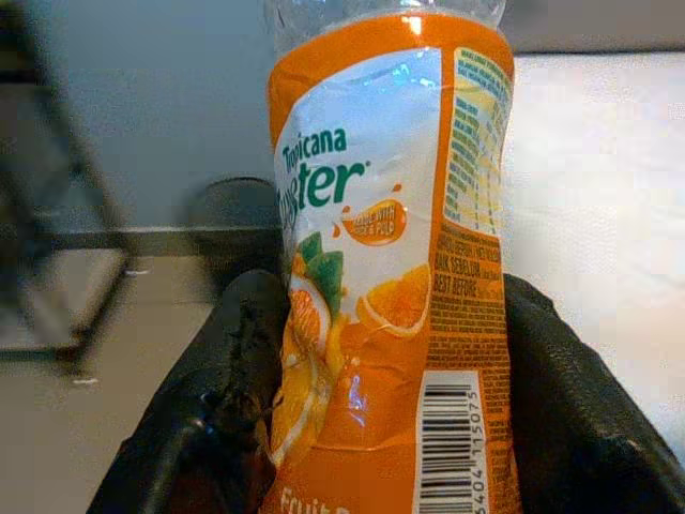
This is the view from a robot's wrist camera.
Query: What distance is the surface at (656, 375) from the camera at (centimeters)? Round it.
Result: 28
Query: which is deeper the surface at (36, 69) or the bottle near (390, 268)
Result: surface at (36, 69)
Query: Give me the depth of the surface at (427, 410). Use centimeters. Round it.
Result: 6
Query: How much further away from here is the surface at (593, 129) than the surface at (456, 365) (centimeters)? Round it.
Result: 41
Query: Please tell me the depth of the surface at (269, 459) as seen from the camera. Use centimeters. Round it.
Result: 7
